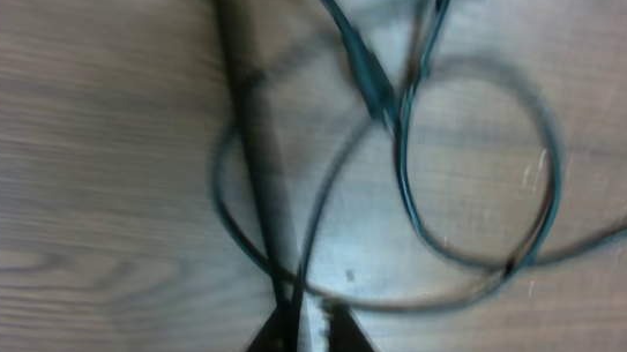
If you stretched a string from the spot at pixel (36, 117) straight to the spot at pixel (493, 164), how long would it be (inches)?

around 8.5 inches

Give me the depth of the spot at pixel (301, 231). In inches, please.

around 7.7 inches

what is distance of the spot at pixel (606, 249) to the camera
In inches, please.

around 8.0 inches

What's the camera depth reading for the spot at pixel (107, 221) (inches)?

around 7.5 inches

